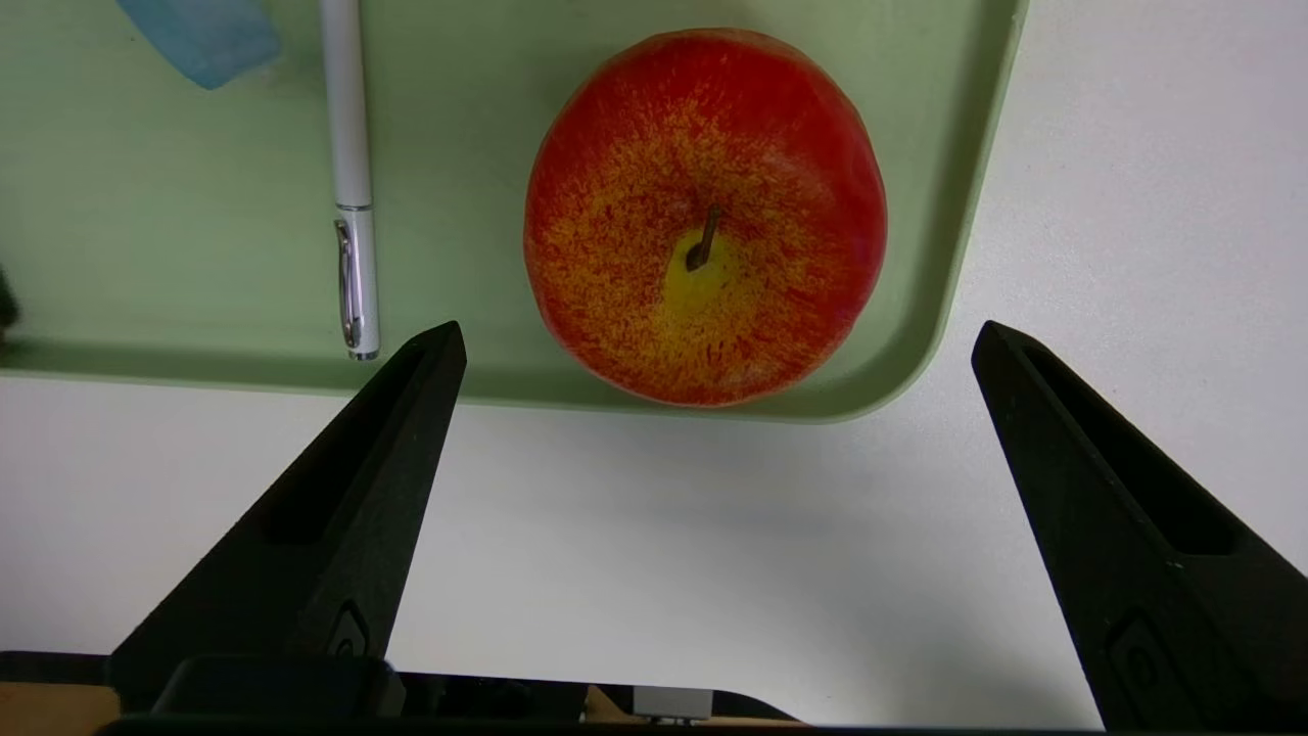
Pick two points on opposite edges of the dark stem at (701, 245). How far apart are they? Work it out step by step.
Actual size ≈ 1.4 cm
Edges: (689, 271), (721, 208)
Size in the image = √((721 - 689)² + (271 - 208)²) = 71 px
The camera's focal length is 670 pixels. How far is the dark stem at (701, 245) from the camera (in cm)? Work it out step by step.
Distance = focal length × actual size / size in the image = 670 × 1.4 / 71 = 13.2 cm
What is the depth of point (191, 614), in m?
0.063
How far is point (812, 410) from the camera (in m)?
0.213
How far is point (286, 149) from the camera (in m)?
0.183
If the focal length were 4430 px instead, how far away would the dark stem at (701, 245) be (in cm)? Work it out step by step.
Distance = focal length × actual size / size in the image = 4430 × 1.4 / 71 = 87.4 cm
